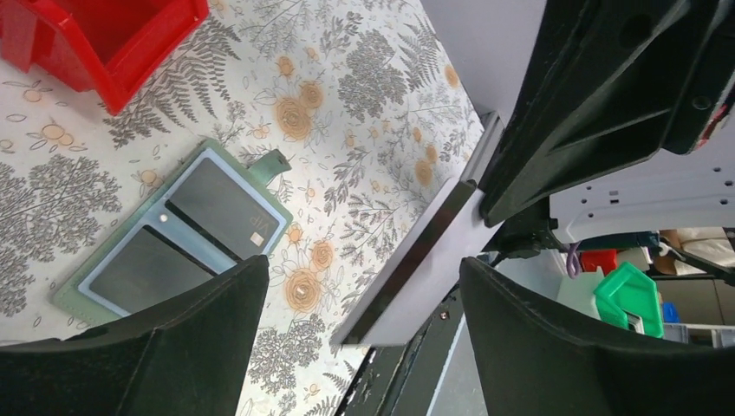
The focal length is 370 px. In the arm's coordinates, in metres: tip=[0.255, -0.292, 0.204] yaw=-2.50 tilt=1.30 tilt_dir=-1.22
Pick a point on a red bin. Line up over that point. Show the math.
Red bin: pixel (108, 34)
Where the gripper would land: (182, 289)
Gap right in the picture ~ -0.082 m
Gap up in the picture ~ 0.176 m
Picture right, in the arm's axes = (cos(yaw), sin(yaw)) = (cos(-2.50), sin(-2.50)) = (-0.801, -0.598)
Picture up, in the arm's axes = (-sin(yaw), cos(yaw)) = (0.598, -0.801)
Move = gap right * picture right + gap up * picture up = -0.082 * (-0.801, -0.598) + 0.176 * (0.598, -0.801) = (0.171, -0.092) m
Target = tip + move = (0.255, -0.292) + (0.171, -0.092) = (0.426, -0.384) m
Distance to move = sqrt(0.171**2 + (-0.092)**2) = 0.194 m
Lined up to begin with (within 0.02 m)? 0.194 >= 0.02, so no
